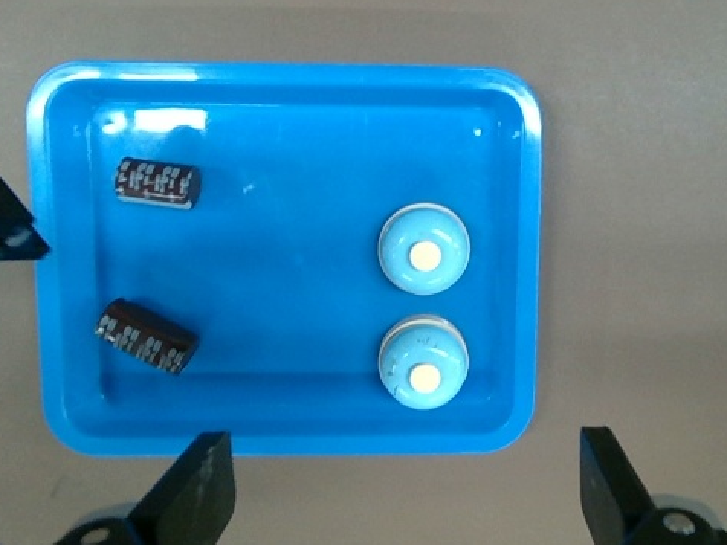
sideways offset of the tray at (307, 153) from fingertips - 82 mm to the left.
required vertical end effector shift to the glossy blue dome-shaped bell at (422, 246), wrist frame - 21 mm up.
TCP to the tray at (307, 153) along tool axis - 260 mm.
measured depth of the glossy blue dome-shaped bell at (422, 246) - 380 mm.
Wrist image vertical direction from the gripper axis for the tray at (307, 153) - Up.
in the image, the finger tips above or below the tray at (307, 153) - Below.
